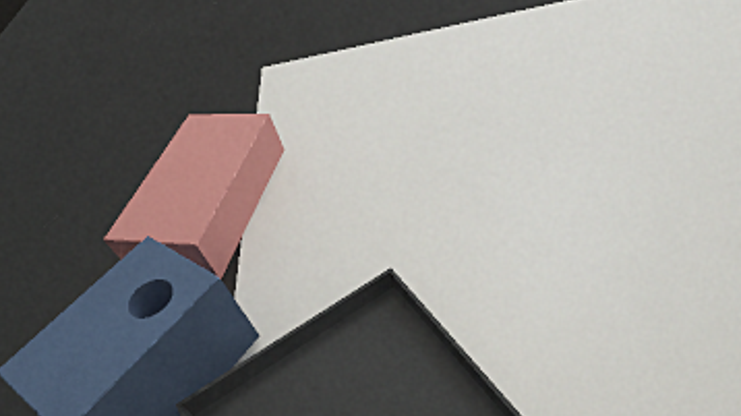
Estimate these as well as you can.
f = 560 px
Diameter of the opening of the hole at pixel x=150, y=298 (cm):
1.7 centimetres
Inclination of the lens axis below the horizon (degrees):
45 deg
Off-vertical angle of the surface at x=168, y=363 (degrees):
0 deg
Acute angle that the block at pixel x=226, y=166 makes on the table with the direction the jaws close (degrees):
76 deg
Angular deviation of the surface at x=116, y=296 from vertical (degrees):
89 deg
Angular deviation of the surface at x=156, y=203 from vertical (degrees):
90 deg
